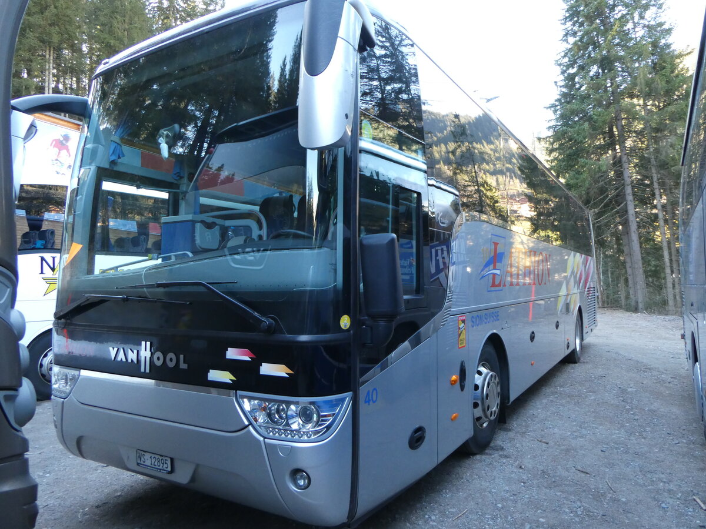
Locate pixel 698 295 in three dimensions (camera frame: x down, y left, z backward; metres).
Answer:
(0.30, -3.37, -5.08)

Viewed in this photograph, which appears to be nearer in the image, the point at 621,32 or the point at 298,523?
the point at 298,523

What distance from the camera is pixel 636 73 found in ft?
75.4

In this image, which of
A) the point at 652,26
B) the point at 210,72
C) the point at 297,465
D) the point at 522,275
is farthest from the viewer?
the point at 652,26

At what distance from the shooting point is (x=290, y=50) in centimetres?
280

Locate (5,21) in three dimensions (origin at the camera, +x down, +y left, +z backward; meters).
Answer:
(-0.85, 1.21, -1.81)

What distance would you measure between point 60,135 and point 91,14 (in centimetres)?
1684

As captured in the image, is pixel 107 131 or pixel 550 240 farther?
pixel 550 240

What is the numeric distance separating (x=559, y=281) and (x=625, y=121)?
65.9ft

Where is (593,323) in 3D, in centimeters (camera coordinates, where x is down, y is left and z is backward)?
(135, -548, -1187)

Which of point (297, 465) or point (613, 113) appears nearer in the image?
point (297, 465)

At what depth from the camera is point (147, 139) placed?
131 inches

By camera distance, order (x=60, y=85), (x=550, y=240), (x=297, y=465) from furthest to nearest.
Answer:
(x=60, y=85)
(x=550, y=240)
(x=297, y=465)

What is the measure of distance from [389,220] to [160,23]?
24.1 meters

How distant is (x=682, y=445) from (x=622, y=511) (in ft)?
6.65

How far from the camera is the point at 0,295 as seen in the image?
1825 millimetres

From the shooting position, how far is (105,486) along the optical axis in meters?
4.25

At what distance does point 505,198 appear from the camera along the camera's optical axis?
18.2 ft

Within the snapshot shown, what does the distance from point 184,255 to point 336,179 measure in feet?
3.26

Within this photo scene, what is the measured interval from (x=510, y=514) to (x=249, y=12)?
3771 millimetres

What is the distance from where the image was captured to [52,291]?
678cm

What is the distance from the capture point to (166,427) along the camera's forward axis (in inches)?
115

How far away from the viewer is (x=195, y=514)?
371 cm
